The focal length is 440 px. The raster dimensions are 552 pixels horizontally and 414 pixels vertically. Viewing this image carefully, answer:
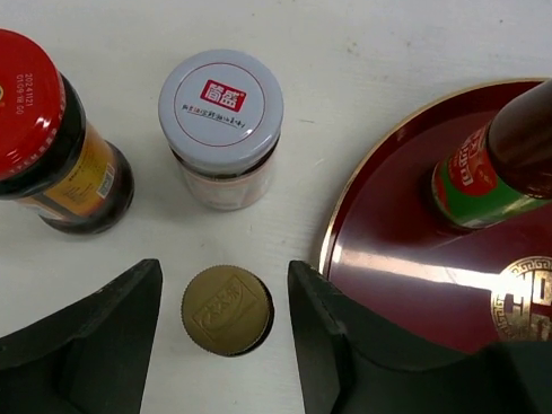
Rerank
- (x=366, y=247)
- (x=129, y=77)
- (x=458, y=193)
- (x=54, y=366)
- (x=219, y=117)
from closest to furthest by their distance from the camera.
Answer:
(x=54, y=366) → (x=219, y=117) → (x=458, y=193) → (x=366, y=247) → (x=129, y=77)

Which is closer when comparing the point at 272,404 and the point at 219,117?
the point at 219,117

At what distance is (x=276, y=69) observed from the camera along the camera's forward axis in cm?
32.6

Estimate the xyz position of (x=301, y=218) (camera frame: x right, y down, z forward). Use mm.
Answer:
(17, 8, 300)

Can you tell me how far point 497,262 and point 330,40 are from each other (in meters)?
0.20

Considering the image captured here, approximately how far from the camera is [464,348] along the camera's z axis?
11.19 inches

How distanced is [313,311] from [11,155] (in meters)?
0.13

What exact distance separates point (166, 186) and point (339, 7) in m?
0.19

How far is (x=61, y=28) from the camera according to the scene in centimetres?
32.3

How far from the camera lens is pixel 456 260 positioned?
0.978 ft

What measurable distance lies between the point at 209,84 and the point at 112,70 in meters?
0.14

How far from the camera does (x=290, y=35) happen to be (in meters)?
0.33

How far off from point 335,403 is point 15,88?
0.543 ft

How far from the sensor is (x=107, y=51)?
32.1 cm

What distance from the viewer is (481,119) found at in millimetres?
323

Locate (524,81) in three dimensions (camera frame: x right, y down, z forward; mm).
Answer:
(163, -82, 306)

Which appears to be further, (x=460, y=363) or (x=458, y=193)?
(x=458, y=193)

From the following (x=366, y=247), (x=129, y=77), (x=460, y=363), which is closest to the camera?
(x=460, y=363)

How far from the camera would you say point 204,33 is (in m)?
0.33

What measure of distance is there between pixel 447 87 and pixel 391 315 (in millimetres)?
170

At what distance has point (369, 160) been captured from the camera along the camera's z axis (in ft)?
0.94

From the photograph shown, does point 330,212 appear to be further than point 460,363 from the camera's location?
Yes

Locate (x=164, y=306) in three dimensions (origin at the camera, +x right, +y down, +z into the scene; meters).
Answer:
(-0.073, 0.065, 0.279)
